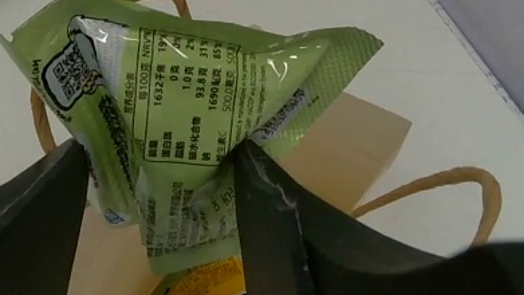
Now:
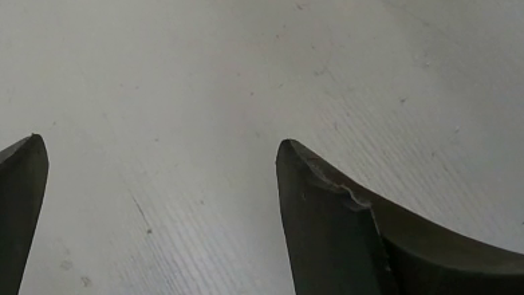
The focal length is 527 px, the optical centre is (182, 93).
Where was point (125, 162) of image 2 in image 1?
out of view
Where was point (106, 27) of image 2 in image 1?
out of view
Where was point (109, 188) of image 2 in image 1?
out of view
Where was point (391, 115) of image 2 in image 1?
out of view
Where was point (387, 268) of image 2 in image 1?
on the gripper
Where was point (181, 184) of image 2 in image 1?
out of view
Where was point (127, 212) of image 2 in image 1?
out of view
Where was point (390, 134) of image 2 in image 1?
out of view
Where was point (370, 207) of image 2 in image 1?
on the gripper
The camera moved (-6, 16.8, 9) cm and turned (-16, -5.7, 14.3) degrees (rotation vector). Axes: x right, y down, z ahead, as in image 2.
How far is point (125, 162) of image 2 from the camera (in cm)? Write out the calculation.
In image 1: out of view, so can't triangulate
Estimated depth ≈ 31.4 cm
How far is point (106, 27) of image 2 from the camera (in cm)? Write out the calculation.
In image 1: out of view, so can't triangulate
Estimated depth ≈ 33.4 cm
